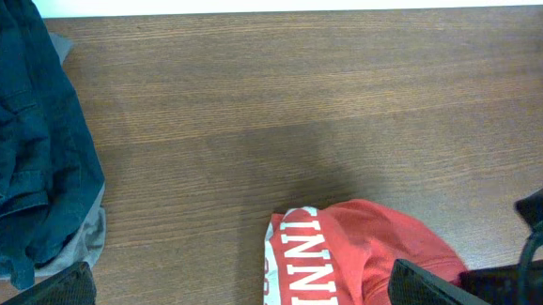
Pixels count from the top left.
**Question:** What lateral correction lines the TCP up with the black garment at (23, 176)?
**Answer:** 6.6 inches left

